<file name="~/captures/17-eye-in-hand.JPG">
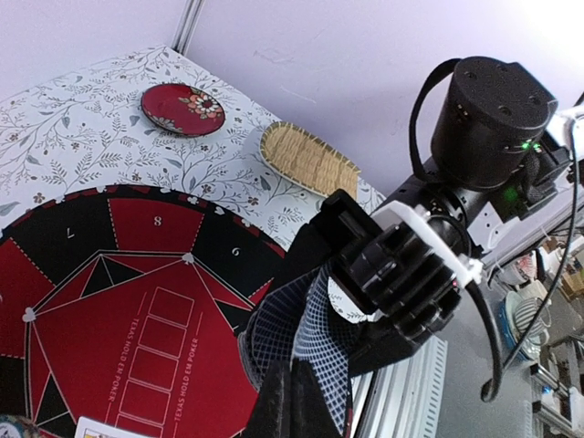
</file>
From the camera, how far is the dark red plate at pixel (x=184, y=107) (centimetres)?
It's about 53.1 cm away.

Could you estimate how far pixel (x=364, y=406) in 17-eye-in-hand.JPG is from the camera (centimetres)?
The depth is 34.8 cm.

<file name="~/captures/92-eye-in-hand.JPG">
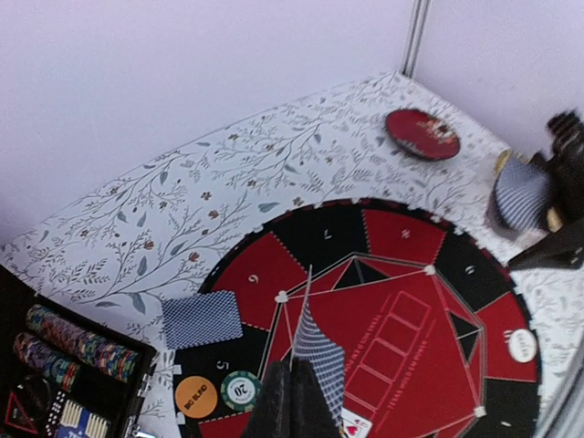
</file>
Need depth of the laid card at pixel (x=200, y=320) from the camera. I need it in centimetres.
34.8 cm, roughly.

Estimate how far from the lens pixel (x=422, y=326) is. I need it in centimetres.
The depth is 34.4 cm.

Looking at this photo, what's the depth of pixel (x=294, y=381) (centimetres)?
8.0 cm or so.

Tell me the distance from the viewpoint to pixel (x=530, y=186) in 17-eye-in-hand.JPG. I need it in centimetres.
18.2 cm from the camera.

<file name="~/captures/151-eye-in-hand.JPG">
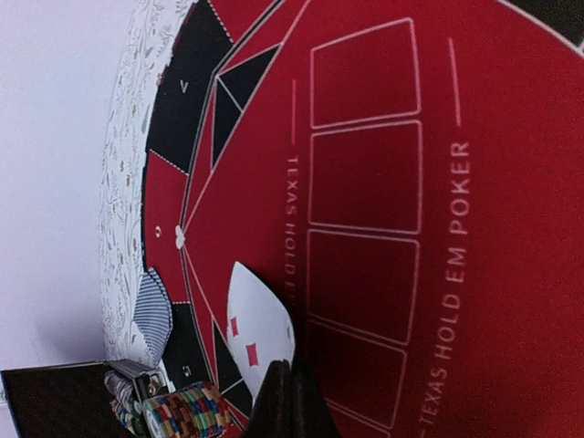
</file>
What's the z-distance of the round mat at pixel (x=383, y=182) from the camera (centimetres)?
Roughly 9.7 cm.

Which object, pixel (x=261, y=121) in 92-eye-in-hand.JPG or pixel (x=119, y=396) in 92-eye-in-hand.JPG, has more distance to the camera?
Pixel (x=261, y=121) in 92-eye-in-hand.JPG is the farther one.

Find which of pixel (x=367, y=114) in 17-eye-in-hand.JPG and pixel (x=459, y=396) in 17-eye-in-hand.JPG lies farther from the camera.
I think pixel (x=367, y=114) in 17-eye-in-hand.JPG.

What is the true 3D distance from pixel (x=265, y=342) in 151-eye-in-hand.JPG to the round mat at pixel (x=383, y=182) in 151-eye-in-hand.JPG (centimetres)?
Looks like 8.6 cm.

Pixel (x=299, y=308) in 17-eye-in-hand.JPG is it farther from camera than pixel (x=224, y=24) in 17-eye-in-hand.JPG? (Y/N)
N

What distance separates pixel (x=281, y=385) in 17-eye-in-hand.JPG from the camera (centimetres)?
Approximately 7.5 cm.

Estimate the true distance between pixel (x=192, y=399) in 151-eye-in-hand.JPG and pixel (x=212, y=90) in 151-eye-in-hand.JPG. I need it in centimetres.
Around 19.5 cm, point to point.

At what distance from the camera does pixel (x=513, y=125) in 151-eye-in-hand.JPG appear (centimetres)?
It's 6.6 cm away.

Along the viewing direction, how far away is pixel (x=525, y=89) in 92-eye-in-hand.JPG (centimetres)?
Maybe 52.0 cm.

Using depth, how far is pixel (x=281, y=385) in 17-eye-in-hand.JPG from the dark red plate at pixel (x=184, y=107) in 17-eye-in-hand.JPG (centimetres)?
It's about 55.3 cm.

